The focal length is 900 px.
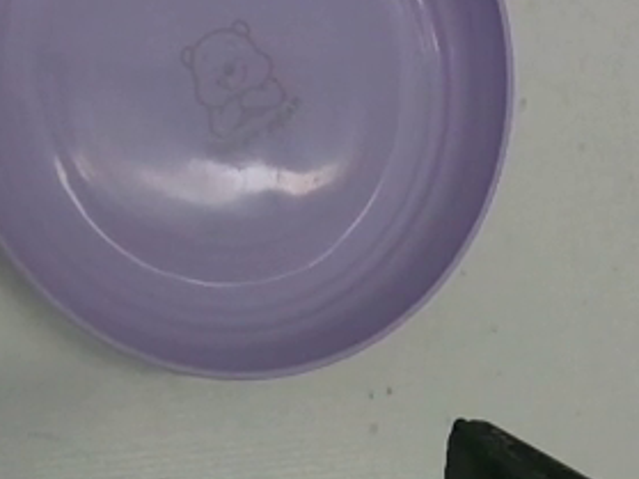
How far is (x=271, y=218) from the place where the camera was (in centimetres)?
32.1

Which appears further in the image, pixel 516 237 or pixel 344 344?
pixel 516 237

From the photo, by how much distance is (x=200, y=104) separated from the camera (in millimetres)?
309

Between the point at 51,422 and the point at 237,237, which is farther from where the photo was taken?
the point at 237,237

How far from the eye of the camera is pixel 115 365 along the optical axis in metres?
0.301

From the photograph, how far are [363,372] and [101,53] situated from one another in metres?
0.150

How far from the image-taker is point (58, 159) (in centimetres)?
28.9

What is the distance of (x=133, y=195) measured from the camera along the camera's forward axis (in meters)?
0.301

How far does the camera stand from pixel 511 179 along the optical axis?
14.76 inches

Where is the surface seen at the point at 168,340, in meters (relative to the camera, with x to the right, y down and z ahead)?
(-0.050, 0.033, 0.293)

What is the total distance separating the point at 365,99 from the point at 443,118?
0.031 metres

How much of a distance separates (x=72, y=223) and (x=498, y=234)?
0.570 ft

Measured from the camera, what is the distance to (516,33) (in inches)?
14.78

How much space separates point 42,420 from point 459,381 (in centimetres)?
16.6

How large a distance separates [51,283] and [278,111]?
10.2 cm

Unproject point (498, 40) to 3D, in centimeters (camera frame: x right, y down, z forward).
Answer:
(6.3, -7.0, 34.0)

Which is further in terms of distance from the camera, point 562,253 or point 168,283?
point 562,253

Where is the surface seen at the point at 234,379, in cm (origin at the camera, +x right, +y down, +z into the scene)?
(-2.8, 4.6, 29.3)

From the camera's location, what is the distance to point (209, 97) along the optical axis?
1.018 feet

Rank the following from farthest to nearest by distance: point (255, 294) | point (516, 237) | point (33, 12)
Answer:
point (516, 237)
point (255, 294)
point (33, 12)

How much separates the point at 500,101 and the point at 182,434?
166mm

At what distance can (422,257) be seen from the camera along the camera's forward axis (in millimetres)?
335

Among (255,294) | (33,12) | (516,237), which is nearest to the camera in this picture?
(33,12)
